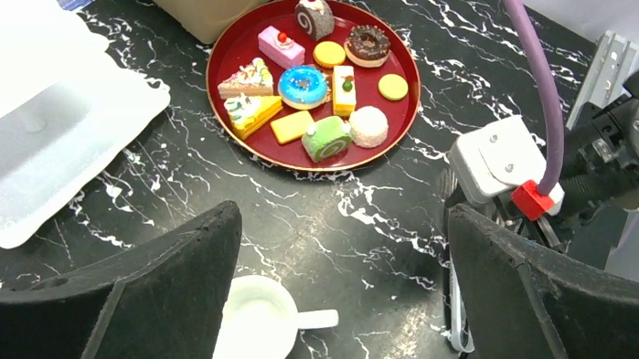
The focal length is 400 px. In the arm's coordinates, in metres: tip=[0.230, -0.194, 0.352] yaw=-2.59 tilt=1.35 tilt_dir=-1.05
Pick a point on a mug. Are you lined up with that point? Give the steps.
Mug: at (263, 321)
Spot straight below the gripper: (298, 310)
Offset right in the picture ≈ -0.035 m
Offset up in the picture ≈ -0.018 m
Picture right, in the arm's axes = (cos(yaw), sin(yaw)) = (cos(-2.59), sin(-2.59)) = (-0.852, -0.524)
Picture up, in the arm's axes = (-sin(yaw), cos(yaw)) = (0.524, -0.852)
Move = offset right × picture right + offset up × picture up = -0.035 × (-0.852, -0.524) + (-0.018) × (0.524, -0.852) = (0.020, 0.034) m
Target = tip + move = (0.230, -0.194) + (0.020, 0.034) = (0.250, -0.160) m
Length of the move = √(0.020² + 0.034²) = 0.039 m
Lined up (within 0.02 m)? 0.039 ≥ 0.02, so no
